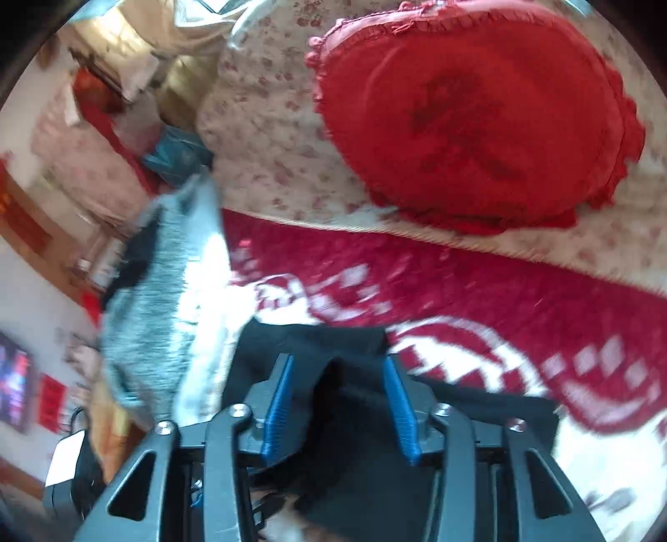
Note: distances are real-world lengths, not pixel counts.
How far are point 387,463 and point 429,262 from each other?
188mm

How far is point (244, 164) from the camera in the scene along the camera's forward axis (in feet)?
1.898

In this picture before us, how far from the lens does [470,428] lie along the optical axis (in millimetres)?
63

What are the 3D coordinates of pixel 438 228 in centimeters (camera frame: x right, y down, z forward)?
(13.0, -8.4, 29.9)

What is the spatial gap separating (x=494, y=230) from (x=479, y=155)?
0.091 metres

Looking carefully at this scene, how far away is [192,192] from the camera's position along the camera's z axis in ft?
1.667

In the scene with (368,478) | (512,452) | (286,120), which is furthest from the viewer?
(286,120)

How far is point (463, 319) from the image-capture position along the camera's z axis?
19.2cm

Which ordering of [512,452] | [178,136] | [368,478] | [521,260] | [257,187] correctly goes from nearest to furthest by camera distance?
[512,452], [368,478], [521,260], [257,187], [178,136]

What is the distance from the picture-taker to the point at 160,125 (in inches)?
23.78

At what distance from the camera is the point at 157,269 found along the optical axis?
1.236 ft

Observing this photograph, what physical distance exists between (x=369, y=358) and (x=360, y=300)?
91 millimetres

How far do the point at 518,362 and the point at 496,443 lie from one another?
0.123 metres

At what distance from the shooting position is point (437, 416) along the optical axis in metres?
0.072

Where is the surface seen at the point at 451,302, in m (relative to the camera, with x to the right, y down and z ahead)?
(0.100, 0.006, 0.207)

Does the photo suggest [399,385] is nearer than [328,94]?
Yes

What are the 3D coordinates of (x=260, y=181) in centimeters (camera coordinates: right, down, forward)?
(-17.1, -26.0, 53.1)

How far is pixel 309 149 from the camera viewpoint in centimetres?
43.2

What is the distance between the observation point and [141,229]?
0.423m

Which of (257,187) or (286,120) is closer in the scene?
(286,120)

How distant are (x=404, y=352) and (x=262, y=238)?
332 mm

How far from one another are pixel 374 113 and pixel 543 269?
23.3 centimetres

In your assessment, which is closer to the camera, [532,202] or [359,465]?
[359,465]
